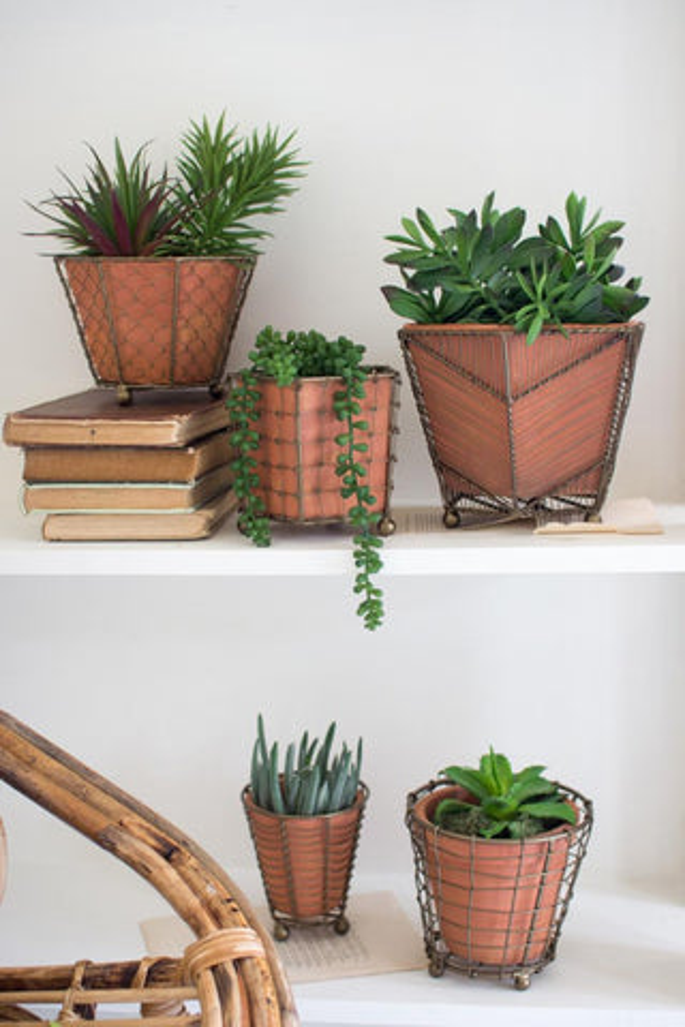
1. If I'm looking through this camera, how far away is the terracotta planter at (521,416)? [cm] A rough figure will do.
roughly 153 centimetres
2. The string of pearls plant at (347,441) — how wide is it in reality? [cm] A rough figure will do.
roughly 11 centimetres
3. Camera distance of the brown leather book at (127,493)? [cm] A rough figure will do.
roughly 154 centimetres
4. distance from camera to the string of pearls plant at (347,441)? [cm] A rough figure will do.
roughly 151 centimetres
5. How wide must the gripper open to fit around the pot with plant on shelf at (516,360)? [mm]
roughly 187 millimetres
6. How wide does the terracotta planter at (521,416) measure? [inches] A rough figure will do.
roughly 6 inches
